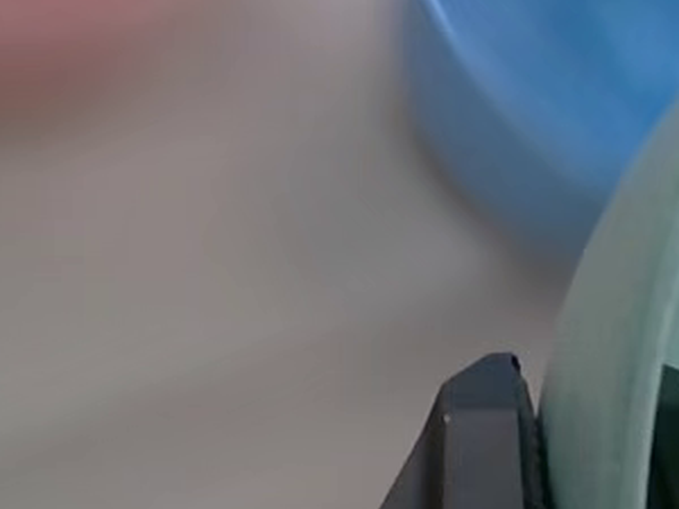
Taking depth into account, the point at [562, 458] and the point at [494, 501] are 0.007 m apart.
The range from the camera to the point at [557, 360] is 0.075 m.
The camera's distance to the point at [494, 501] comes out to 0.064 m.
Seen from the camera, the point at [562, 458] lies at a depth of 0.068 m.
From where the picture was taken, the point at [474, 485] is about 0.066 m away.
